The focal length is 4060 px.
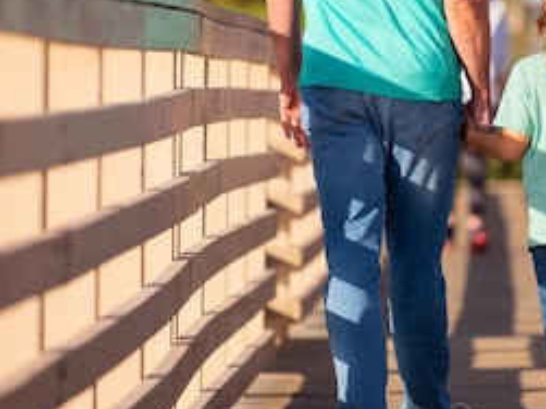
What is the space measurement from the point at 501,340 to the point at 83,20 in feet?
32.0

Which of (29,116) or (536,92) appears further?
(536,92)

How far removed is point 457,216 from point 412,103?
21.1 meters

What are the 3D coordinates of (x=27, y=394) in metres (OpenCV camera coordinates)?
(-0.43, 0.34, 7.21)

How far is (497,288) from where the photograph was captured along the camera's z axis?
22.2 m

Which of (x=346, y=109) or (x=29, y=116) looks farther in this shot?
(x=346, y=109)

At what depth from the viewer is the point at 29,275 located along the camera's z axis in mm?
7193

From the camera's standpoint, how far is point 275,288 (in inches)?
611

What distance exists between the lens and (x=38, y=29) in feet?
23.8

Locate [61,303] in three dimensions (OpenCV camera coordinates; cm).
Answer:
(-43, 20, 828)

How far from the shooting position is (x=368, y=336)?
10.8 metres

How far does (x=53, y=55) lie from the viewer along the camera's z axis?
8.17 metres

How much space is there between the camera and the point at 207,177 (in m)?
11.7

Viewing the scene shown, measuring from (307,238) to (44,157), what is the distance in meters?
10.9

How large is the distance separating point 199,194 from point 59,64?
3.09 m

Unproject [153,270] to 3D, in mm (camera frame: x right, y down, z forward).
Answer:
(-298, 165, 10144)

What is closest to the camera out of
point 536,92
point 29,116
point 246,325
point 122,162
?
point 29,116

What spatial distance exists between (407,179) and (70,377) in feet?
9.93

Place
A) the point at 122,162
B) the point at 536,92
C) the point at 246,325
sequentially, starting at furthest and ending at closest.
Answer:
the point at 246,325
the point at 536,92
the point at 122,162

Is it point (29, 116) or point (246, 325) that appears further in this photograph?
point (246, 325)

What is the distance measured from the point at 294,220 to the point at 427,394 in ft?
21.3

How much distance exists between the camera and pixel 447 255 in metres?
25.5

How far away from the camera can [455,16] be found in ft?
34.7
